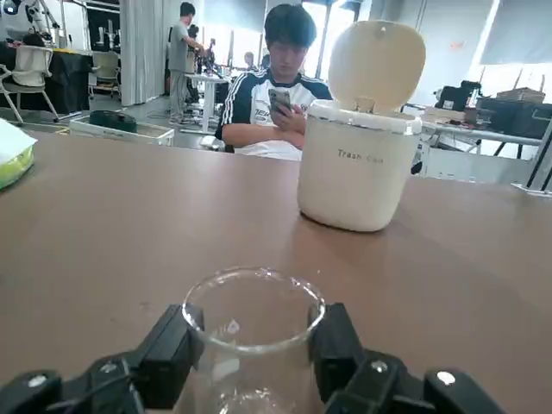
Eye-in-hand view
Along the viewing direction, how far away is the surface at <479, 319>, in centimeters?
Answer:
27.2
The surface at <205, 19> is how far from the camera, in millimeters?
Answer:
5362
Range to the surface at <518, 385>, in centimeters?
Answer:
21.3
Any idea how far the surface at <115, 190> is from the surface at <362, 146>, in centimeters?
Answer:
30.6
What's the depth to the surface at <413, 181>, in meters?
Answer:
0.674
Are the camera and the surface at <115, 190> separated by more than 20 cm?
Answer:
Yep.
